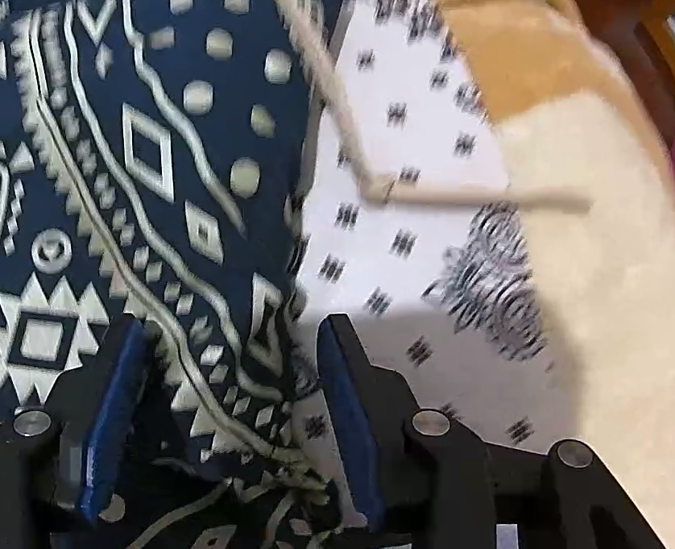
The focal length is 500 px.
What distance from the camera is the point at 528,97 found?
16.1 cm

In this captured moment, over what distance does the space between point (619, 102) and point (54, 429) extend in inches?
8.84

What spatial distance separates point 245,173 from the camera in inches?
4.92

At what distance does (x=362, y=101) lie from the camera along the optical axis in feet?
0.504

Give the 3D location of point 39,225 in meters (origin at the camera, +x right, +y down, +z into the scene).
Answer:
(-0.083, -0.012, 0.121)

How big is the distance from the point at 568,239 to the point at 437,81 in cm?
6.8

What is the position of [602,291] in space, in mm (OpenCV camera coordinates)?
(86, 8, 144)

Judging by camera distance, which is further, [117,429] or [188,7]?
[188,7]

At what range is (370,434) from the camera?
0.271 ft

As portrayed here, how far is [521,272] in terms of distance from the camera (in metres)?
0.144

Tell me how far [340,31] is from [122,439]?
146mm

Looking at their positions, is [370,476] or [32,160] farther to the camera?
[32,160]

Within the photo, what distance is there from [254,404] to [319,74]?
0.095 metres

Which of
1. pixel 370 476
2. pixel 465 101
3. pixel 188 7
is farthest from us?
pixel 465 101

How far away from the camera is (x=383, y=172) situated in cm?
14.8

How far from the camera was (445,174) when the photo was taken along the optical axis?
0.490ft

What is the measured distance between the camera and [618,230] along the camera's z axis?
0.495 ft

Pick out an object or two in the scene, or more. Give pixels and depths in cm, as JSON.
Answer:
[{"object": "drawstring", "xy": [321, 61], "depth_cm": 13.9}, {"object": "hoodie", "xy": [80, 174], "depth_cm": 12.2}]
